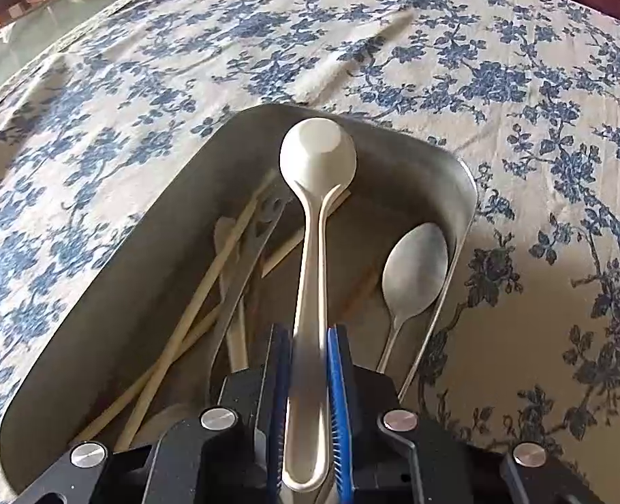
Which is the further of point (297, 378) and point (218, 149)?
point (218, 149)

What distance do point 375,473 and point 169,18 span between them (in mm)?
479

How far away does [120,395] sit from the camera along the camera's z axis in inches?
6.77

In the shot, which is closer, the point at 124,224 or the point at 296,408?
the point at 296,408

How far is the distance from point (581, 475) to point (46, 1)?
91.9cm

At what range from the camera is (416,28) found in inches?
13.51

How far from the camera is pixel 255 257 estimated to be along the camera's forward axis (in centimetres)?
21.0

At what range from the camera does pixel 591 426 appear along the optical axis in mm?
152

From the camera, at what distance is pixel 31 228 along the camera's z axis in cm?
24.1

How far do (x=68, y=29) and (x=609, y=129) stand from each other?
61.8 cm

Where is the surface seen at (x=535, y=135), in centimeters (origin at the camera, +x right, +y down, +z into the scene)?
(15.8, -8.0, 25.5)

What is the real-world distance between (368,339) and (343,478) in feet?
0.38

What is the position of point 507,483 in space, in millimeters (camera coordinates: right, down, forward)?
(36, 43, 62)

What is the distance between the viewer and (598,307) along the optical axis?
0.603 ft

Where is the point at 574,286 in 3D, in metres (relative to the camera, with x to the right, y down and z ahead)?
(0.141, 0.019, 0.192)

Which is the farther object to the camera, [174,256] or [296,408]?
[174,256]

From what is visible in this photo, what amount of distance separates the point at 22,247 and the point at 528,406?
0.31 metres

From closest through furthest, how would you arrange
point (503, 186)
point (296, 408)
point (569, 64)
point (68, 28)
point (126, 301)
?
point (296, 408), point (126, 301), point (503, 186), point (569, 64), point (68, 28)

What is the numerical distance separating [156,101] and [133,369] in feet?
0.72

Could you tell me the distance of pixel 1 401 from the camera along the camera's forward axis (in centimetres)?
17.5

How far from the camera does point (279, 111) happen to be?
0.20 m

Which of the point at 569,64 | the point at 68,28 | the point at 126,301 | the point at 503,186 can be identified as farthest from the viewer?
the point at 68,28

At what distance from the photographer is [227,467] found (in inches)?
2.81
